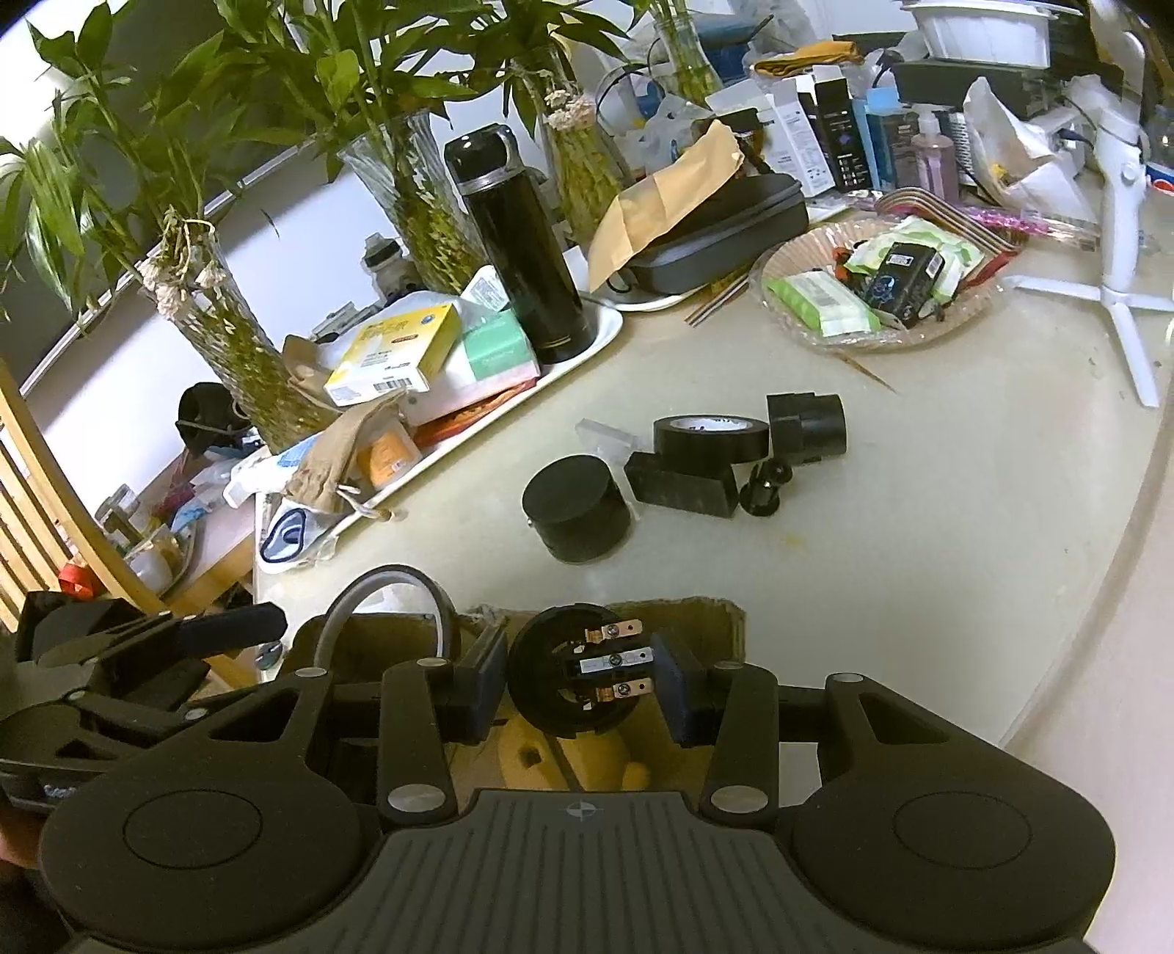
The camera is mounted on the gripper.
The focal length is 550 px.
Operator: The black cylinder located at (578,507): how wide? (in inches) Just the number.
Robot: 2.1
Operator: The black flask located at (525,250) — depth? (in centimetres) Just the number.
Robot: 45.7
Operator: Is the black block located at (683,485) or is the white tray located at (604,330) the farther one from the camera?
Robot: white tray
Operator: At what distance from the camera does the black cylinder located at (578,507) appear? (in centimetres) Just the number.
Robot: 31.6
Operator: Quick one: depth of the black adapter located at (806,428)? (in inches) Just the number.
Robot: 11.9
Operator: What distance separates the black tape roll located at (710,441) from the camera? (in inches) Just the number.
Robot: 12.3
